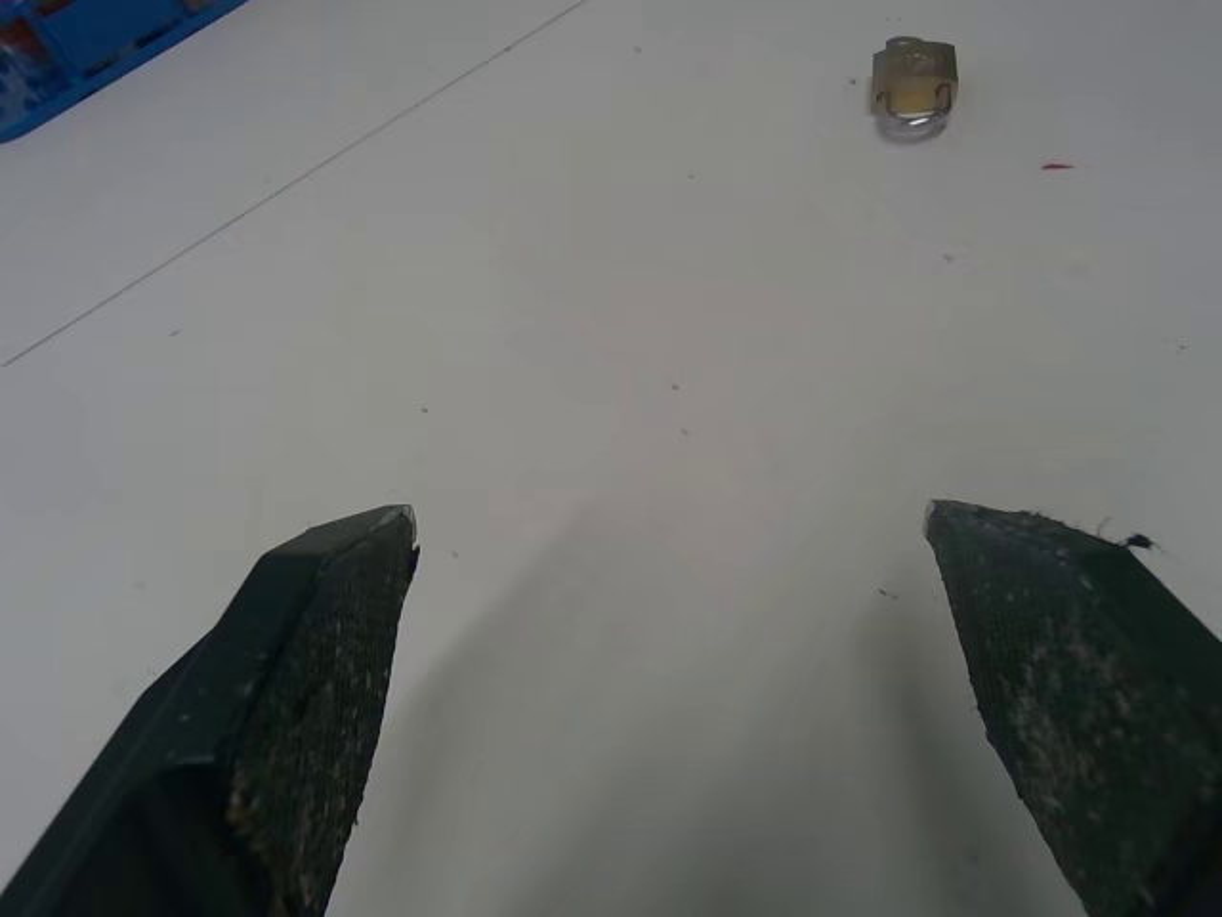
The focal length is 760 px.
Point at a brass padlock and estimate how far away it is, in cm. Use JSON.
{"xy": [913, 86], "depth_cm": 19.5}
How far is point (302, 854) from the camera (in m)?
0.07
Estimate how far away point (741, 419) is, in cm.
16.2
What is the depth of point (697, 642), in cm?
13.3
